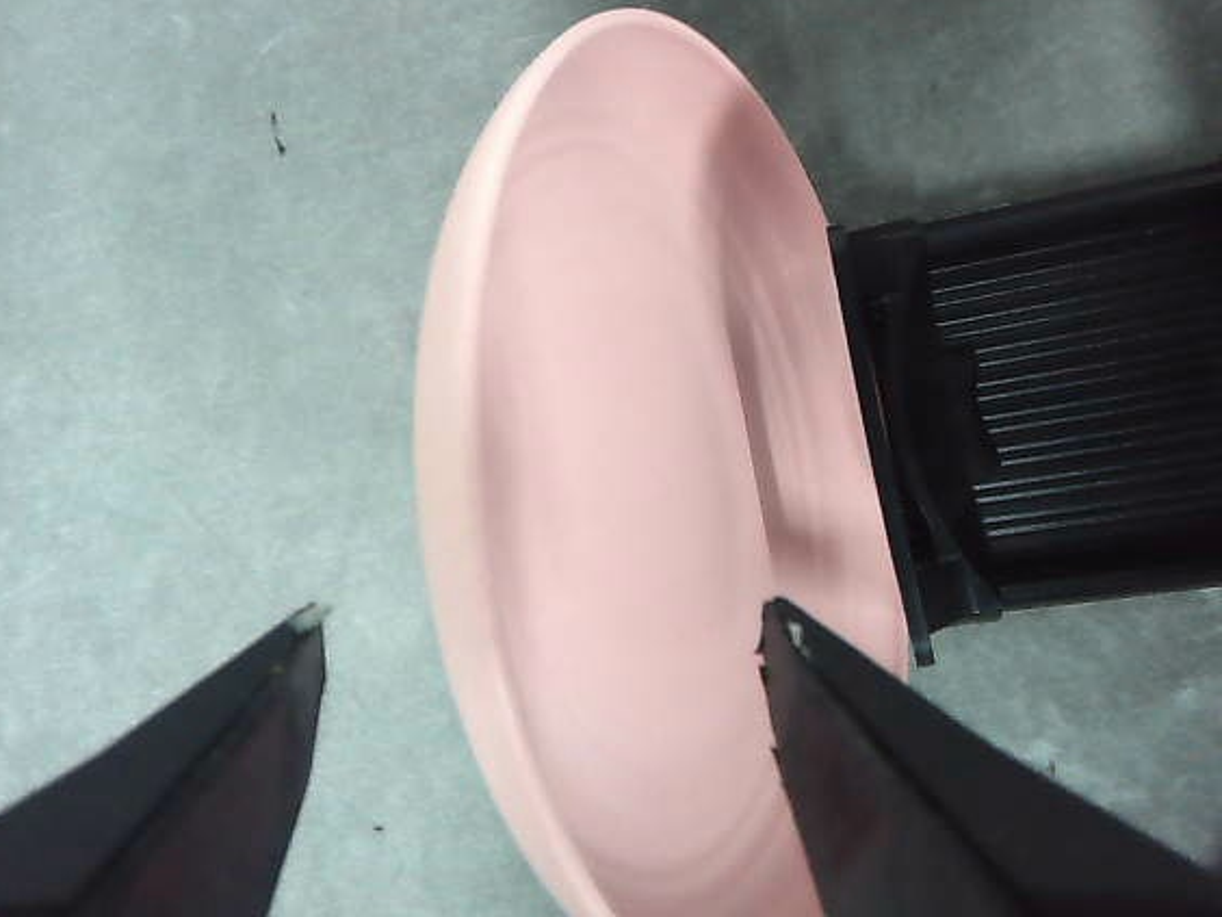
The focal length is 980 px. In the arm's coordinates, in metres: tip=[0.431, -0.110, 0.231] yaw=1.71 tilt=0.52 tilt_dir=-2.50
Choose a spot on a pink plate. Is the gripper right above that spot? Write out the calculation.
Pink plate: pixel (627, 462)
Where the gripper would land: (675, 569)
Error right in the picture: about -0.010 m
Error up in the picture: about 0.025 m
Picture right, in the arm's axes = (cos(yaw), sin(yaw)) = (cos(1.71), sin(1.71)) = (-0.139, 0.990)
Picture up, in the arm's axes = (-sin(yaw), cos(yaw)) = (-0.990, -0.139)
Move = error right * picture right + error up * picture up = -0.010 * (-0.139, 0.990) + 0.025 * (-0.990, -0.139) = (-0.023, -0.013) m
Goal = tip + move = (0.431, -0.110) + (-0.023, -0.013) = (0.408, -0.123) m
Length of the move = sqrt((-0.023)^2 + (-0.013)^2) = 0.026 m
Lined up (within 0.02 m)? 0.026 >= 0.02, so no
